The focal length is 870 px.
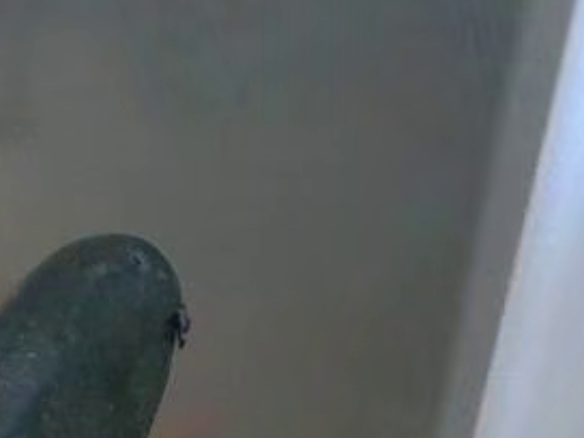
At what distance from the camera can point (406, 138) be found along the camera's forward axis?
192 mm

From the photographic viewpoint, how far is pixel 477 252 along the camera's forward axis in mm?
191

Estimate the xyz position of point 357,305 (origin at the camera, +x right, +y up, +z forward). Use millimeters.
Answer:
(17, -22, 218)

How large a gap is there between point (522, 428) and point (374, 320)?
0.049m

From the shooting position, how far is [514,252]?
194mm

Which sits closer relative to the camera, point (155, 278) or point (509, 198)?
point (155, 278)

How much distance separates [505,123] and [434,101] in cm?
1.6

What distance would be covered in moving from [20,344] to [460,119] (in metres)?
0.128

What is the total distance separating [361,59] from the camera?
194 mm

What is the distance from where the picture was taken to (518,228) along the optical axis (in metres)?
0.191

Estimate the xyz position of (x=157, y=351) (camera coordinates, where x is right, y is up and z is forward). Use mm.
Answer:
(-14, -14, 95)

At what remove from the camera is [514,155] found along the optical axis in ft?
0.594

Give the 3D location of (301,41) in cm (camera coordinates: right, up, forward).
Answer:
(0.2, 4.1, 20.3)

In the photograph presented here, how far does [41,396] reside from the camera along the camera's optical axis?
67mm

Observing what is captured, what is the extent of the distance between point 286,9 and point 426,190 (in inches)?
2.12

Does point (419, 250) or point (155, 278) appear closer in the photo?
point (155, 278)

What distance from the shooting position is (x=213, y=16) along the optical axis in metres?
0.219

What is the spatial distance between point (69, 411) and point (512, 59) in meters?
0.126

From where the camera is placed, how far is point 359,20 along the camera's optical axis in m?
0.191

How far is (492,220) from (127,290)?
11.7 centimetres
